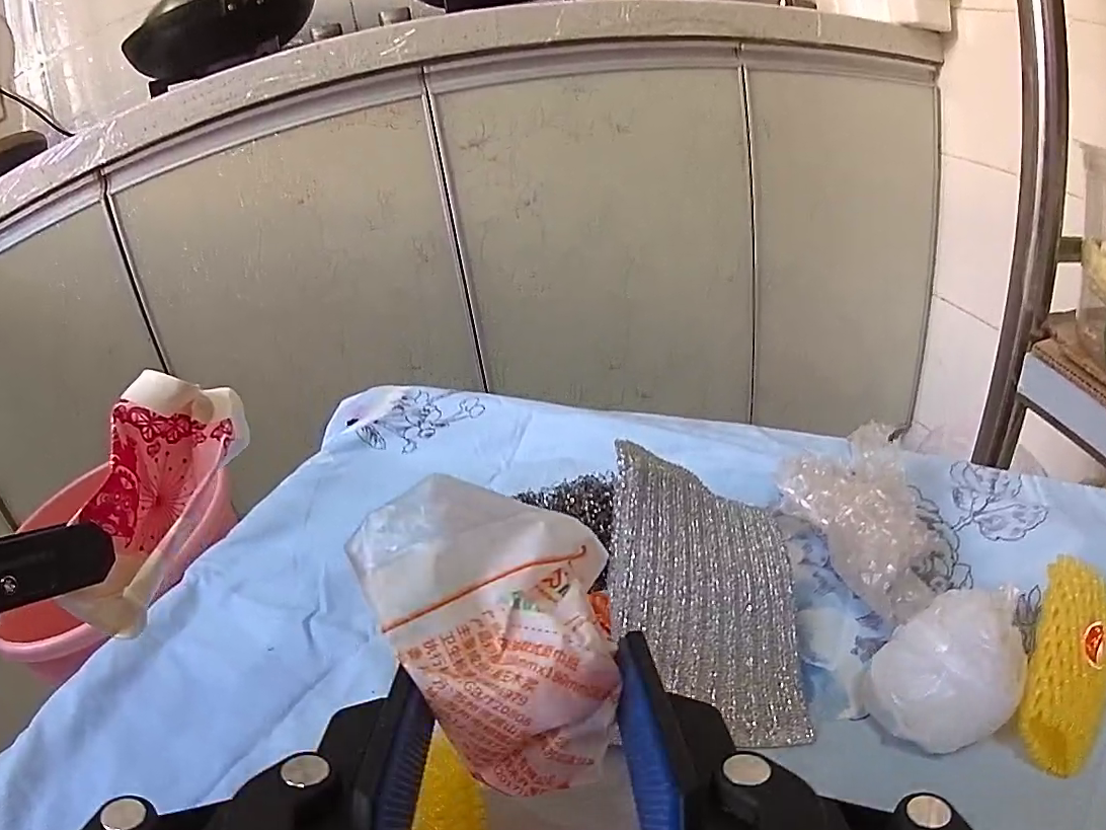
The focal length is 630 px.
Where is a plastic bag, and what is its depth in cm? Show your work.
Pixel: (473, 581)
Opposite edges: (422, 480), (601, 759)
Size in the image = √((601 − 422)² + (759 − 480)²) = 331 px
Actual size ≈ 6.4 cm
Depth = focal length × actual size ÷ size in the image = 630 × 6.4 ÷ 331 = 12.2 cm
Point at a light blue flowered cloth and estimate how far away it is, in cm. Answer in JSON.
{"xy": [265, 639], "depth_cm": 28.0}
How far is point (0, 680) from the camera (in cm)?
62.0
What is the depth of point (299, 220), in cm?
62.8
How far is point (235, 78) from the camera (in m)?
0.504
